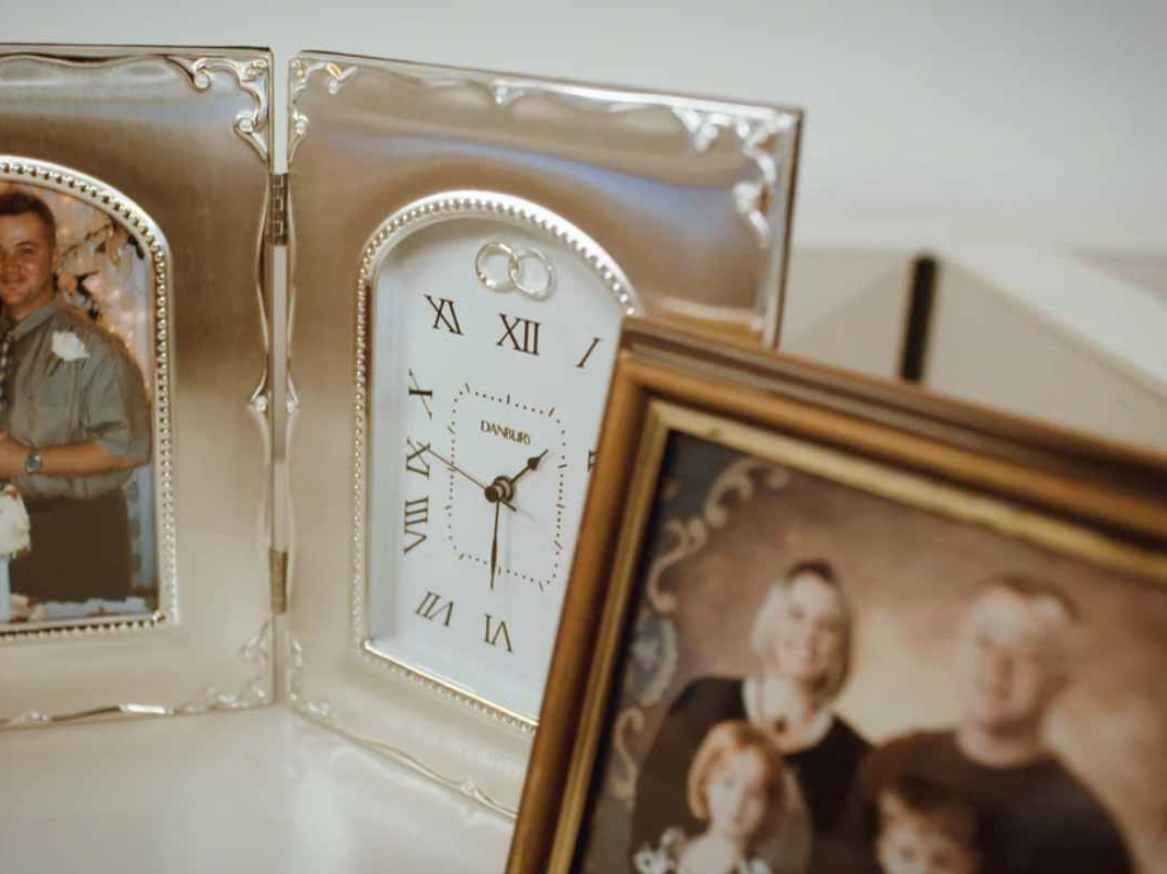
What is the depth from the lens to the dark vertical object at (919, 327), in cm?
53.6
